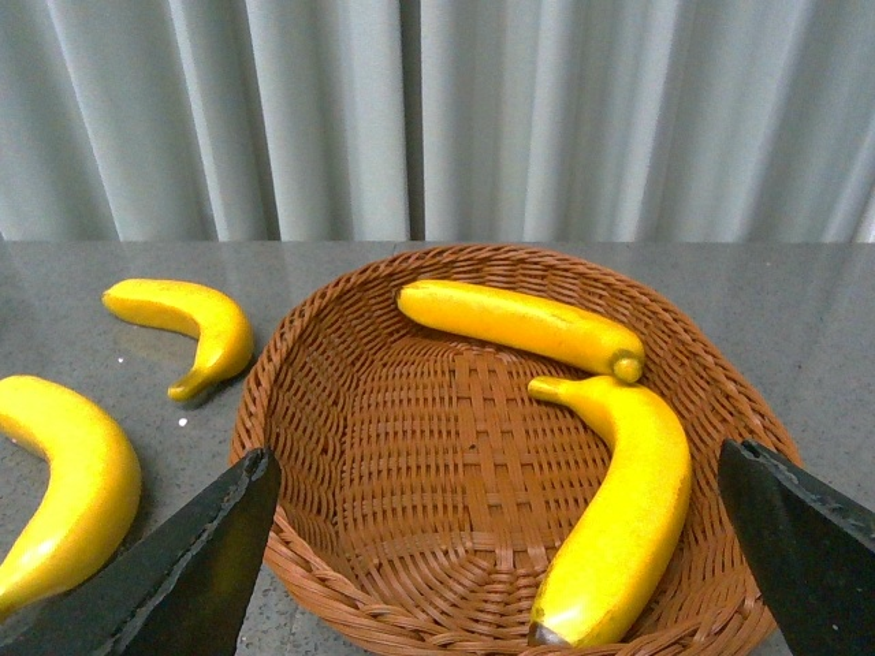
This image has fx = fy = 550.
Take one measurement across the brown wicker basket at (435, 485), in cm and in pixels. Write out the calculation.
Real size ≈ 25.1 cm
Opposite edges: (231, 450), (796, 450)
Size in the image = 796 − 231 = 565 px
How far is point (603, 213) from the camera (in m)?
0.666
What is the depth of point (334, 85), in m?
0.594
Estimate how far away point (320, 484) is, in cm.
28.3
